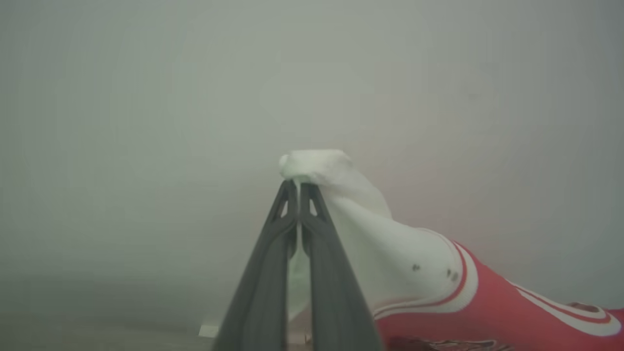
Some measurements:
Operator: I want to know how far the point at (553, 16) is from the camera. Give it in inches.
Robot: Maybe 8.6 inches.
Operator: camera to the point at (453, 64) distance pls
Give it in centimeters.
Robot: Around 23.0 centimeters.
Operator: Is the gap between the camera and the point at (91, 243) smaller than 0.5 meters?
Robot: Yes
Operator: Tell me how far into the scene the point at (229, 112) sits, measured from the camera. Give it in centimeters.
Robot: Roughly 23.5 centimeters from the viewpoint.
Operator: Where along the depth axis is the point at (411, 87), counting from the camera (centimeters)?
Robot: Somewhere near 23.5 centimeters.
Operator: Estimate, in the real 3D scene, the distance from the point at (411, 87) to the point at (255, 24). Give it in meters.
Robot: ~0.157 meters
